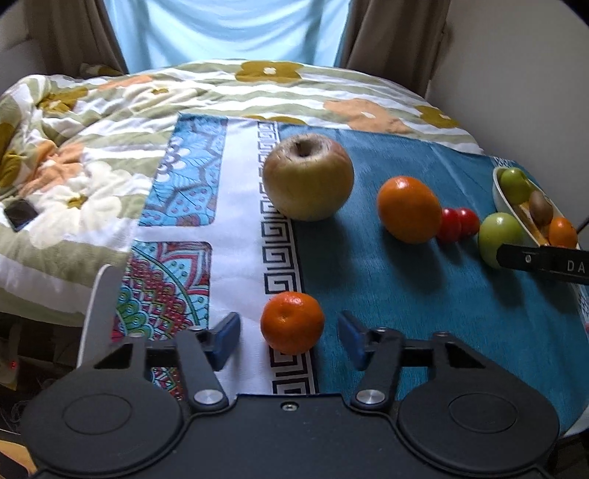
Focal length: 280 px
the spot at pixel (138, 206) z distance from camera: 18 in.
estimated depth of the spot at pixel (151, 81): 31 in.
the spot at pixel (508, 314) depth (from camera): 8 in.
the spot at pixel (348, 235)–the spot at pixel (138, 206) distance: 16 in.
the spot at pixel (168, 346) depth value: 4 in.
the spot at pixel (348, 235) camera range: 9 in.
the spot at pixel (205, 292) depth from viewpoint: 7 in.
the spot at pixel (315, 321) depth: 6 in.
